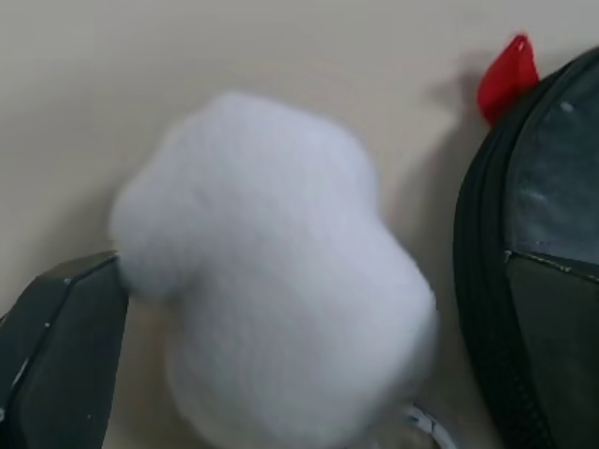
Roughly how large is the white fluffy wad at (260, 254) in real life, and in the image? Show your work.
Actual span ≈ 6.0 cm
Endpoints: (195, 114), (348, 443)
Span in the image = √((348 - 195)² + (443 - 114)²) = 363 px
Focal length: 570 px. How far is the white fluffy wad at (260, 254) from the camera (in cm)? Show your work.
Depth = focal length × actual span / span in the image = 570 × 6.0 / 363 = 9.4 cm
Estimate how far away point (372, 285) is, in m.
0.09
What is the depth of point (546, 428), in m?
0.10
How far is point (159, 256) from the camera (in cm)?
9.2
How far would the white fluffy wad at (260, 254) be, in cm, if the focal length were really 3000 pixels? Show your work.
Depth = focal length × actual span / span in the image = 3000 × 6.0 / 363 = 49.6 cm
